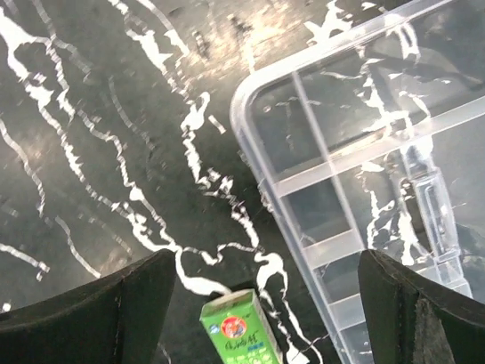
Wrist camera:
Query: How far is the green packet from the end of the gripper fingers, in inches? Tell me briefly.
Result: It measures 3.2 inches.
